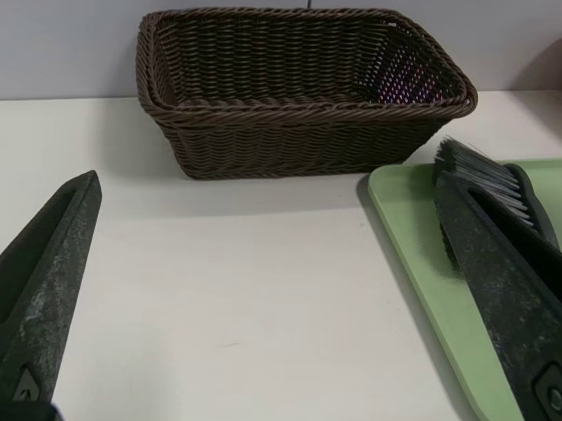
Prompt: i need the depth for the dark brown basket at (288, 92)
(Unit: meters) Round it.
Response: That's 0.54 meters.

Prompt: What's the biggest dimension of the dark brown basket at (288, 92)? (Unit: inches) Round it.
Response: My estimate is 12 inches.

